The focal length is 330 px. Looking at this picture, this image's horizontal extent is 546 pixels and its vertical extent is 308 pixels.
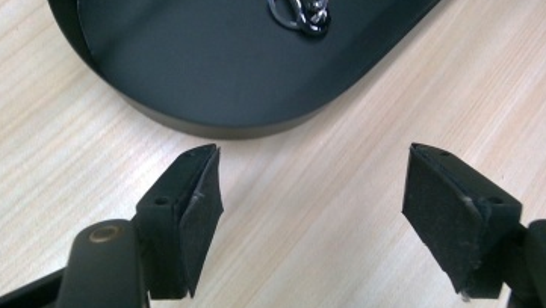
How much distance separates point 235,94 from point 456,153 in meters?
0.123

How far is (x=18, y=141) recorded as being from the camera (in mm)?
147

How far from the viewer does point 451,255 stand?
7.8 centimetres

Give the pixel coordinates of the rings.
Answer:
[298, 0]

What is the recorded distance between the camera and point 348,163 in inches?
6.56

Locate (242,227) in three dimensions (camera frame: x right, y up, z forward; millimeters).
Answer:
(-14, -34, 155)

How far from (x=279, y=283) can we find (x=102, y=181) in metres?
0.093

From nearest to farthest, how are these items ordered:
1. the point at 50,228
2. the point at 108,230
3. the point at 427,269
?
the point at 108,230
the point at 50,228
the point at 427,269

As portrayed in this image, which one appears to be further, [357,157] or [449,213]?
[357,157]

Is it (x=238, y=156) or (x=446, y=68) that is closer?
(x=238, y=156)

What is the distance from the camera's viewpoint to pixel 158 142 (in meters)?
0.155

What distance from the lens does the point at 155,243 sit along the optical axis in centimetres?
7.0

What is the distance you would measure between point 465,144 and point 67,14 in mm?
208

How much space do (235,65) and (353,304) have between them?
0.429 feet

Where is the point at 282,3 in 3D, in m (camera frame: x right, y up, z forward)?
(0.005, 0.082, 0.175)

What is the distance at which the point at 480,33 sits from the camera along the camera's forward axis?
0.622 feet

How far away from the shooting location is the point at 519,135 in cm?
18.3

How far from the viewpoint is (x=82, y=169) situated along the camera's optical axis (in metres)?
0.149
